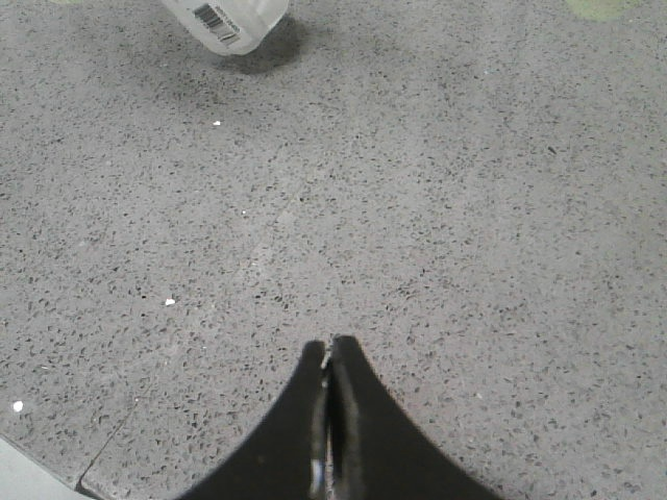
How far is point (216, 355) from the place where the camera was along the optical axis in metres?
0.24

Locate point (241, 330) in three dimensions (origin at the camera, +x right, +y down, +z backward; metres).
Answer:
(-0.043, 0.045, -0.251)

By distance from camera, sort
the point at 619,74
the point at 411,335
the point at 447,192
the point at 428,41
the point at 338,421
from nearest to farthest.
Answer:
the point at 338,421, the point at 411,335, the point at 447,192, the point at 619,74, the point at 428,41

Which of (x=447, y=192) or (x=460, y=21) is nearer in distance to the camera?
(x=447, y=192)

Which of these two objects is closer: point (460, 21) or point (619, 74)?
point (619, 74)

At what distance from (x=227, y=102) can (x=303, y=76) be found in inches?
2.25

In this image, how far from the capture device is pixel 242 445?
0.07 metres

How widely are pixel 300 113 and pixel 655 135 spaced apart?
0.717 feet

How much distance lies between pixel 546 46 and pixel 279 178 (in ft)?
0.72

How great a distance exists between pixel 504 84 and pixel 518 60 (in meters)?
0.03

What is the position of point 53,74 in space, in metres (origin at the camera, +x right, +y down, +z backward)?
(-0.202, -0.119, -0.378)

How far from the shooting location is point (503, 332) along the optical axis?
9.57 inches

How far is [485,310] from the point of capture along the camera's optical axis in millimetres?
250

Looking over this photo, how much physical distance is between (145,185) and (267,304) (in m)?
0.12

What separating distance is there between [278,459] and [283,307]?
189 millimetres

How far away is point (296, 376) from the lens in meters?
0.09

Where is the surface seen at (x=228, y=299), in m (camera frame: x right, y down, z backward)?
(-0.052, 0.031, -0.262)

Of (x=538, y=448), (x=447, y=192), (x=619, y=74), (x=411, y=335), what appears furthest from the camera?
(x=619, y=74)

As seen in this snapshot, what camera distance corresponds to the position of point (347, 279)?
26.4cm

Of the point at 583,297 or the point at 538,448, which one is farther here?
the point at 583,297

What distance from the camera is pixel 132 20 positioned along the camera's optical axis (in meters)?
0.41

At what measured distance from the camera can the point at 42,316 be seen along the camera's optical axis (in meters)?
0.26

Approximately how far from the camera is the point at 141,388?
0.24 meters
